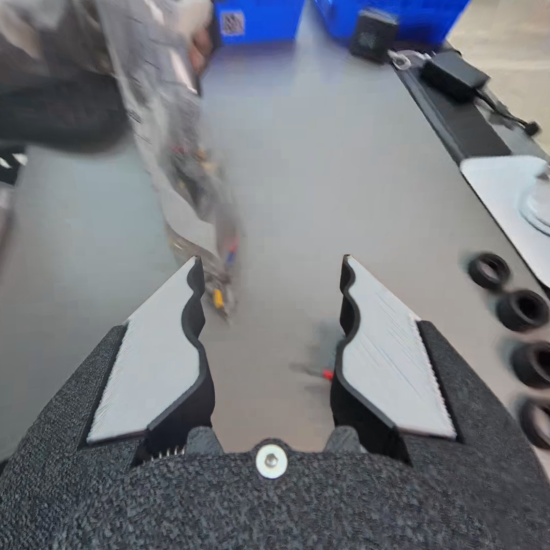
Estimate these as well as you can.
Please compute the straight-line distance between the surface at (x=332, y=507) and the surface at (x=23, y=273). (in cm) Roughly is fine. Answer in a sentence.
The straight-line distance between the surface at (x=332, y=507) and the surface at (x=23, y=273) is 34 cm.
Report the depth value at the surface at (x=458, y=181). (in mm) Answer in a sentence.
Along the camera's viewing axis, the surface at (x=458, y=181) is 402 mm out.
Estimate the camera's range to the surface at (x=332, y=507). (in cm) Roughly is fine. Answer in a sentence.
In camera coordinates, the surface at (x=332, y=507) has a depth of 4 cm.
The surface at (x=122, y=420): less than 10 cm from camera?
yep
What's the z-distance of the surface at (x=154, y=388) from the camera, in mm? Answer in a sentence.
The surface at (x=154, y=388) sits 68 mm from the camera.
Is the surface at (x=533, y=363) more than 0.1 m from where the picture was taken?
yep
